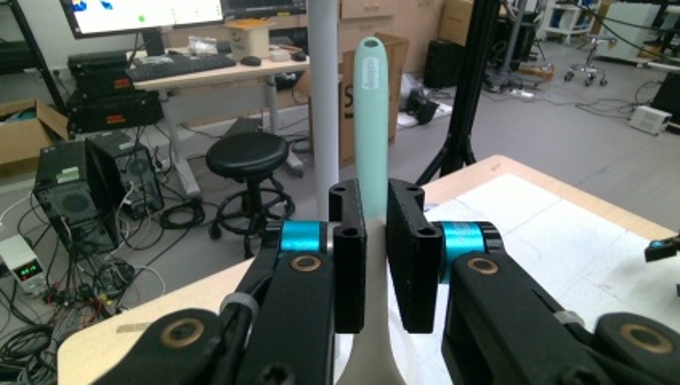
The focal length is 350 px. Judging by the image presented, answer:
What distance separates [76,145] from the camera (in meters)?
1.509

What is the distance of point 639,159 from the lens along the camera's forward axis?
7.779ft

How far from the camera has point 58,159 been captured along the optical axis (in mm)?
1395

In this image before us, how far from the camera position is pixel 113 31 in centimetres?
138.2

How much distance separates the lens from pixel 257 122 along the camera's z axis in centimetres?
256.0

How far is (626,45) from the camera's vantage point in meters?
4.573

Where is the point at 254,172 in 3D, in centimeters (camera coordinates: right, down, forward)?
(-31.5, -7.5, 127.1)

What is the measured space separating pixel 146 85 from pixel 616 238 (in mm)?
1562

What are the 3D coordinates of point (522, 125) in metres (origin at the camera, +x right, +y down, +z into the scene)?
(1.484, -0.548, 2.834)

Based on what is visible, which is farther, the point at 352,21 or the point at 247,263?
the point at 352,21

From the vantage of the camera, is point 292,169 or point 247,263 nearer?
point 247,263

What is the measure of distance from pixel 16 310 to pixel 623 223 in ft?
6.046

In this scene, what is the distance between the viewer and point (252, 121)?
2586 mm

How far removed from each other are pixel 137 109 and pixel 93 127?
11.99 inches

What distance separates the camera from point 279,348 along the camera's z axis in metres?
0.050

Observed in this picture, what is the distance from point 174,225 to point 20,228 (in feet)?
2.349

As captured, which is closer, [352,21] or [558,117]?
[352,21]

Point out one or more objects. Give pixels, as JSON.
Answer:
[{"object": "mint-green utensil", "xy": [369, 121]}, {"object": "monitor", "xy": [151, 12]}]
